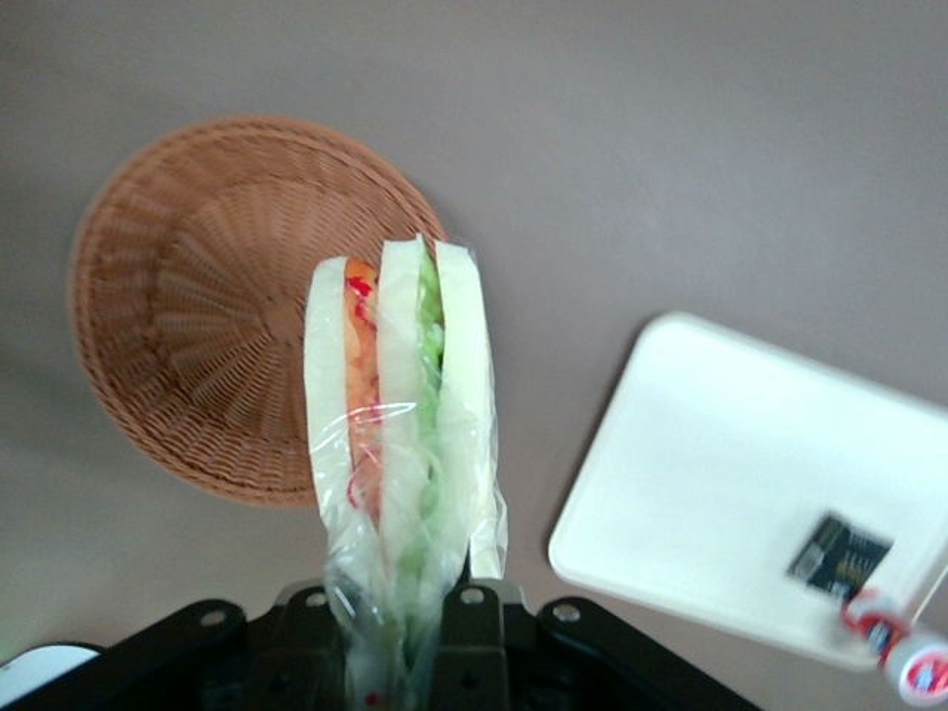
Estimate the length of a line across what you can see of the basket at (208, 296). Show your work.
Physical span ~ 28.3 cm
Edges: (151, 458), (315, 125)
Span in the image = sqrt((315 - 151)**2 + (458 - 125)**2) = 371 px
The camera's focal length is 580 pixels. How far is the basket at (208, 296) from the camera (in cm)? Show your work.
Depth = focal length * physical span / span in the image = 580 * 28.3 / 371 = 44.2 cm
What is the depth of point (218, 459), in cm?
46.8
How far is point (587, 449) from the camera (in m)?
0.519
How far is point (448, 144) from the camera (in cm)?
44.8
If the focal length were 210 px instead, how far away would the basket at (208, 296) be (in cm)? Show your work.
Depth = focal length * physical span / span in the image = 210 * 28.3 / 371 = 16.0 cm
